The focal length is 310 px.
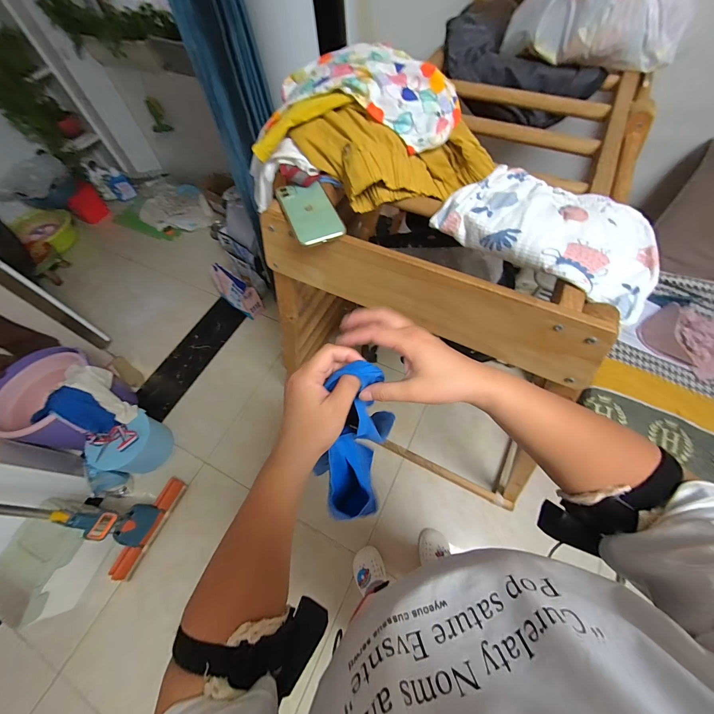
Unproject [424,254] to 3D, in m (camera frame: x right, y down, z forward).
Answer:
(0.164, -0.247, 0.750)

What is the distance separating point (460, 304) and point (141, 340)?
1902mm

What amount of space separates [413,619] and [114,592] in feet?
4.924

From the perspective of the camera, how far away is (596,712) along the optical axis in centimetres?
16.2

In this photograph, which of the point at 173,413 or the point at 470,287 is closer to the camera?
the point at 470,287

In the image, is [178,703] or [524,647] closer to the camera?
[524,647]

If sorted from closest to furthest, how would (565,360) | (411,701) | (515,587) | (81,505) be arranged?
(411,701) < (515,587) < (565,360) < (81,505)

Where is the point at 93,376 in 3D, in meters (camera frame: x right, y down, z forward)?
(-1.056, 0.079, 1.240)

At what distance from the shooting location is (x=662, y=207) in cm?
122.2

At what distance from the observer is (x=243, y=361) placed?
1715mm

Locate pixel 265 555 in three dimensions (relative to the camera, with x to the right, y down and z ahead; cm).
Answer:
(-8.1, 17.6, 27.5)

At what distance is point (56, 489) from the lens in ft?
4.058

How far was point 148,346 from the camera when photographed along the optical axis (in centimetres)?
175.4

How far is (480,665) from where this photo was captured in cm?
20.6

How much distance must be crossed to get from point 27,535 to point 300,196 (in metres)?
1.380

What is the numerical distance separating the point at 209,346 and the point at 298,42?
1363 millimetres

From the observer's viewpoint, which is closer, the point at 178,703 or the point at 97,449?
the point at 178,703

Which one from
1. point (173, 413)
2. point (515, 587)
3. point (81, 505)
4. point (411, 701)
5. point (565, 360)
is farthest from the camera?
point (173, 413)

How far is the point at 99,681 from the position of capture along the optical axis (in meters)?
1.044

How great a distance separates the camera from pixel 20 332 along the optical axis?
131.3 centimetres

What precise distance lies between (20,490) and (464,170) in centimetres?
172.7

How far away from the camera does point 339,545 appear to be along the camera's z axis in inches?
50.19

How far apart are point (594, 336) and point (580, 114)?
23.94 inches
